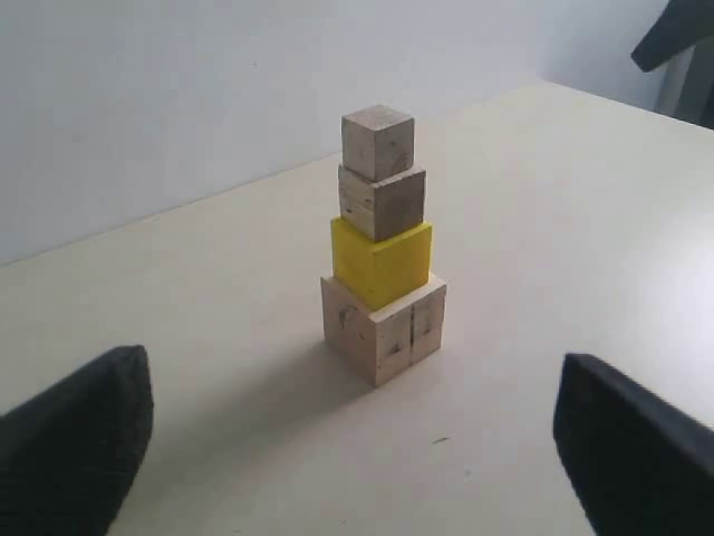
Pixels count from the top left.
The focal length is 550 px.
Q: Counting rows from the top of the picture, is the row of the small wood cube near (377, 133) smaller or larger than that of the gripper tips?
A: smaller
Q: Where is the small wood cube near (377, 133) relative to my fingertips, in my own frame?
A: 0.01 m to the right, 0.01 m up and 0.28 m forward
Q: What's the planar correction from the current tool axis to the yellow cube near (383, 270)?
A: 0.02 m to the right and 0.10 m down
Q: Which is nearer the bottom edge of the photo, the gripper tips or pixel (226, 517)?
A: pixel (226, 517)
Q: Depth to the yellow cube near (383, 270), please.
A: 0.43 m
